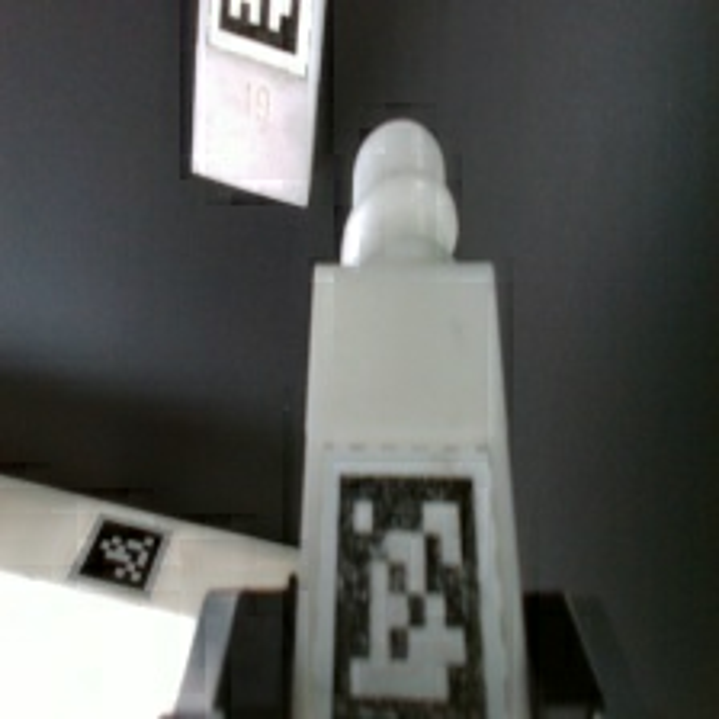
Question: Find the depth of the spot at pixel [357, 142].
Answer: 6.5 in

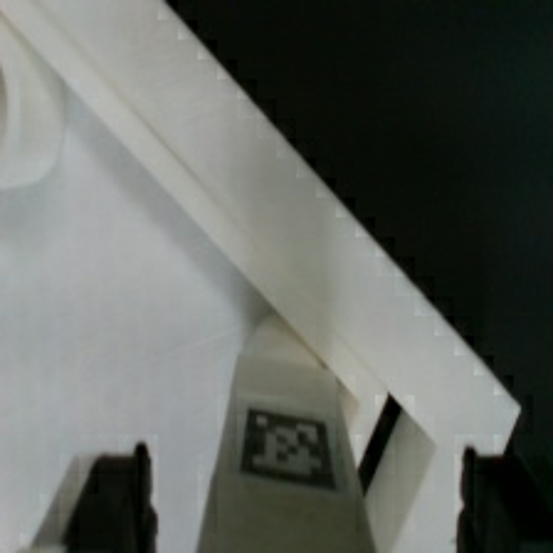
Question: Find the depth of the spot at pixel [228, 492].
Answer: 3.0 in

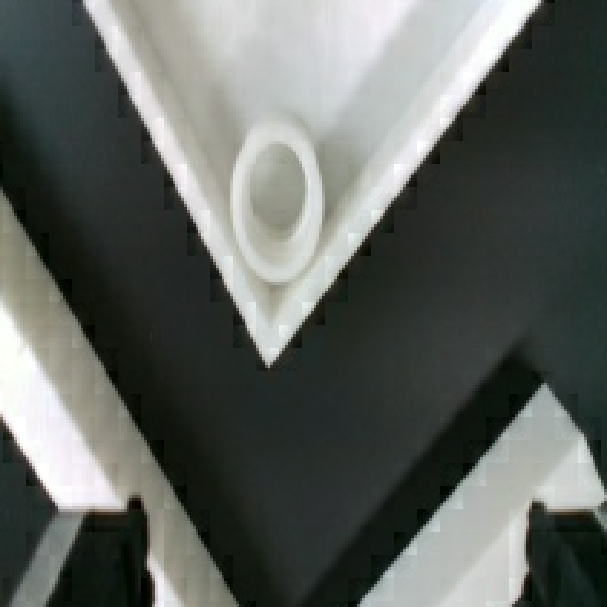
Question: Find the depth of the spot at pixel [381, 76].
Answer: 7.0 in

